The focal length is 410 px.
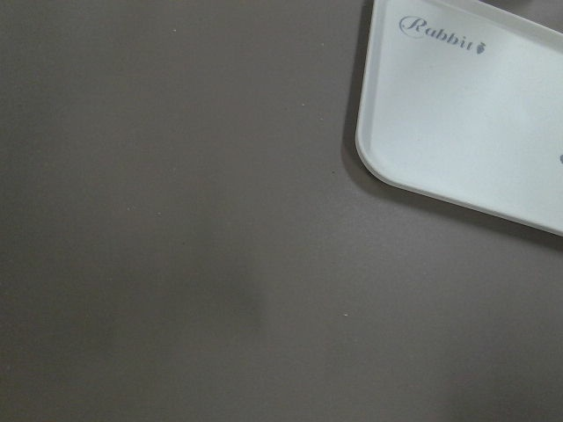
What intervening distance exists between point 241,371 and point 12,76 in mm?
236

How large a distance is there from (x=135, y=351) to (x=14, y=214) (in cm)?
10.5

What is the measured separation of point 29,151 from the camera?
249 millimetres

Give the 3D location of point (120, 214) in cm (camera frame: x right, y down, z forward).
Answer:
(-9.8, 0.1, 24.8)

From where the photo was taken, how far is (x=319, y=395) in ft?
0.781

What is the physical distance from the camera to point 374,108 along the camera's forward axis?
0.324m

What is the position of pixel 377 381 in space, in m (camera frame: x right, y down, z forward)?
(0.058, 0.102, 0.249)

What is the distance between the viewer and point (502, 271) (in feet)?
0.985

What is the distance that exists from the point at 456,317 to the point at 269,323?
12.9 centimetres

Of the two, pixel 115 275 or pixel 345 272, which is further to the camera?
pixel 345 272

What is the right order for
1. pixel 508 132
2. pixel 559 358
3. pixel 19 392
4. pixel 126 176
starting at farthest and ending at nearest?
pixel 508 132, pixel 559 358, pixel 126 176, pixel 19 392

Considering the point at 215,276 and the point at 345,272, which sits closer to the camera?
the point at 215,276

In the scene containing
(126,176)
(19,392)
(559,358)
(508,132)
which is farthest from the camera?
(508,132)

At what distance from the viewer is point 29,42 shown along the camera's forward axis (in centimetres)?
27.5

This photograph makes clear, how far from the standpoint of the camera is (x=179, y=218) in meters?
0.256

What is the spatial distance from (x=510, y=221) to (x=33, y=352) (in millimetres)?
332

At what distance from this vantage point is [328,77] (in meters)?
0.326

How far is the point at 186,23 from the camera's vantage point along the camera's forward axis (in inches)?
12.28

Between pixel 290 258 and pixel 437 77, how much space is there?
216mm

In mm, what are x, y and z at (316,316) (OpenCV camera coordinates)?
(21, 64, 254)

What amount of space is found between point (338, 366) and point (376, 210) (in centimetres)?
11.0

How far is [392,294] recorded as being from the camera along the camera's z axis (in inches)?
10.72

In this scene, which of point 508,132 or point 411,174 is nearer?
point 411,174
